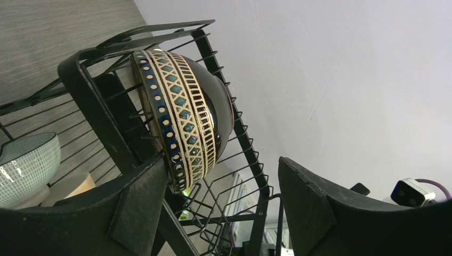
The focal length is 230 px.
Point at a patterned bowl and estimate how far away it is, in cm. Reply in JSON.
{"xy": [185, 98], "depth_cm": 13.5}
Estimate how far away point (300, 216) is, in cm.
10.1
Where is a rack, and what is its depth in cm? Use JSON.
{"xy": [91, 89], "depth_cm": 13.5}
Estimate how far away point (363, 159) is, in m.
0.701
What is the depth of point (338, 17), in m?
0.528
